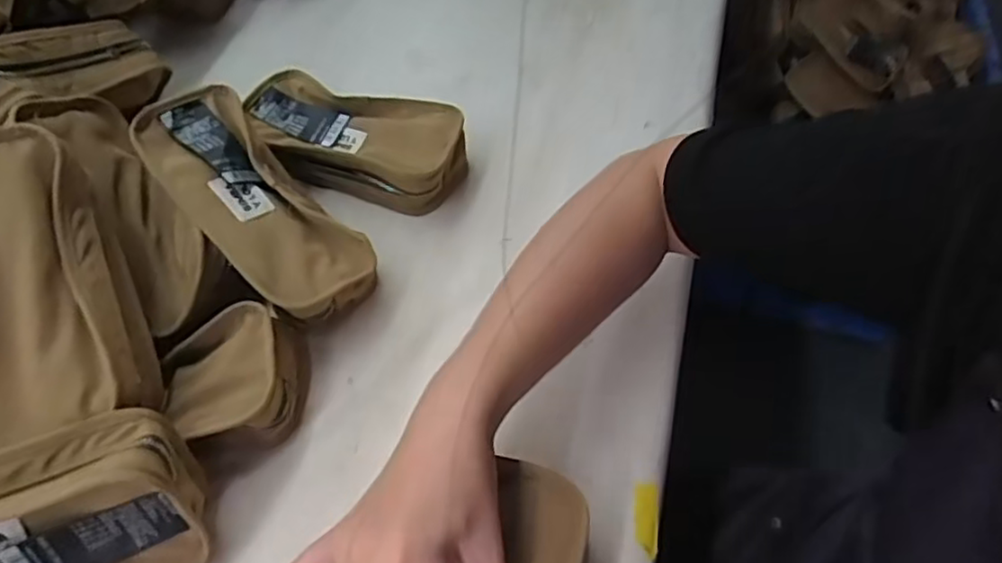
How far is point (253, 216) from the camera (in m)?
0.461
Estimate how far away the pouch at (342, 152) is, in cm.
57.2
